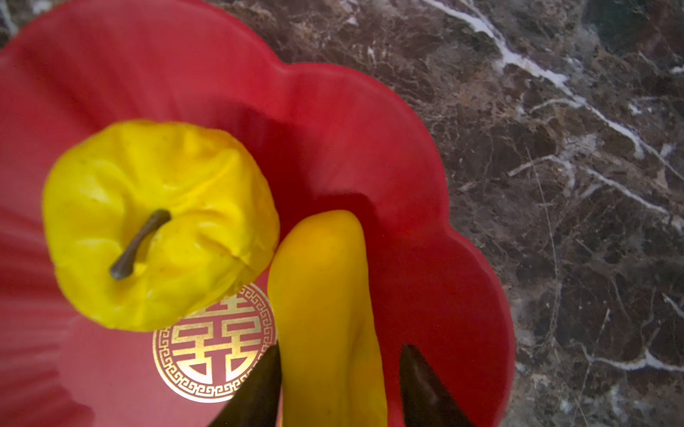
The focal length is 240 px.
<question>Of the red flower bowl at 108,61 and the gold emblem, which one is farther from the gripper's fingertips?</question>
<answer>the red flower bowl</answer>
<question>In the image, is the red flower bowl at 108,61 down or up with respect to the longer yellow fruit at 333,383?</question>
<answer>up</answer>
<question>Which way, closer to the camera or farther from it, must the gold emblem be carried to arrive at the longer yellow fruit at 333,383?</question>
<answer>closer</answer>
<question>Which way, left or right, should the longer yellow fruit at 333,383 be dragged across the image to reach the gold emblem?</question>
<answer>left</answer>
